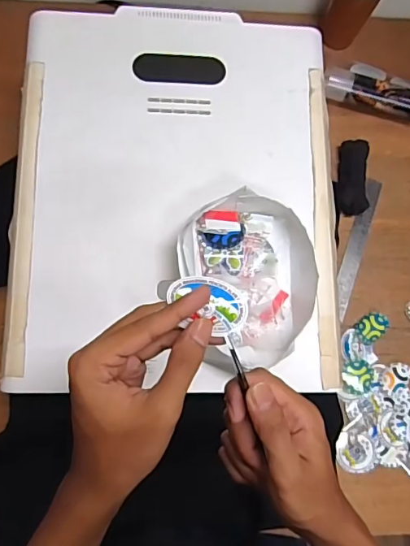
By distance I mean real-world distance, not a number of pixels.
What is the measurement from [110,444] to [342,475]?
0.527 meters

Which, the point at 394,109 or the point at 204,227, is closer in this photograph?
the point at 204,227

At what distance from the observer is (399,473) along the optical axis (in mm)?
701

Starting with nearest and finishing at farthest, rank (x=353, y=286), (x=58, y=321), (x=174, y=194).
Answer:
(x=58, y=321) < (x=174, y=194) < (x=353, y=286)

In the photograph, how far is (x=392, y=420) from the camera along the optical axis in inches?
27.86

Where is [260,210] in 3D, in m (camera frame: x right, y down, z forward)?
(0.067, -0.075, 0.567)

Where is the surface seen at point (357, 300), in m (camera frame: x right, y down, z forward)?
(0.250, 0.045, 0.772)

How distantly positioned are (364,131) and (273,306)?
456mm

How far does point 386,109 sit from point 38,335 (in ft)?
2.243

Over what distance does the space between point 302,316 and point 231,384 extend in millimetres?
235

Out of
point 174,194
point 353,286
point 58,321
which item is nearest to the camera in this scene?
point 58,321

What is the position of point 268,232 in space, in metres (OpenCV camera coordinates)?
(0.079, -0.050, 0.587)

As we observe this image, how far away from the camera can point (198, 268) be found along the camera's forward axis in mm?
559

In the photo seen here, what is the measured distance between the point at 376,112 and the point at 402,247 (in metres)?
0.245

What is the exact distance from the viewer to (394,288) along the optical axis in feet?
2.539

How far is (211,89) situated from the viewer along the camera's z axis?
63.3cm

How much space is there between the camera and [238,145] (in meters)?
0.615

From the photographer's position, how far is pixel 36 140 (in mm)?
591

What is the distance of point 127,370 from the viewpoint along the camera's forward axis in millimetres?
319

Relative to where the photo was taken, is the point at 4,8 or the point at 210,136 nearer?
the point at 210,136

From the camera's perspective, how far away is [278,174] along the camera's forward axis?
60.8 cm

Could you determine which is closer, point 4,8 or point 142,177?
point 142,177

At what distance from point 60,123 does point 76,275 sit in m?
0.201
